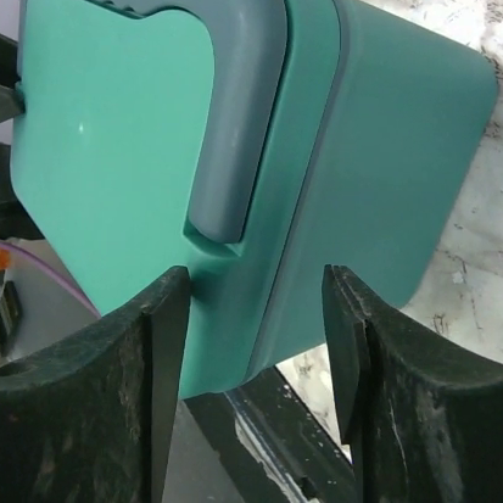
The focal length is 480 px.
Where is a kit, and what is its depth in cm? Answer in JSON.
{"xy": [119, 151], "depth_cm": 18.1}
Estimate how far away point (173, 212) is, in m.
0.16
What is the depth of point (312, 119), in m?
0.14
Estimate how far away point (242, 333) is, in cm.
16.4
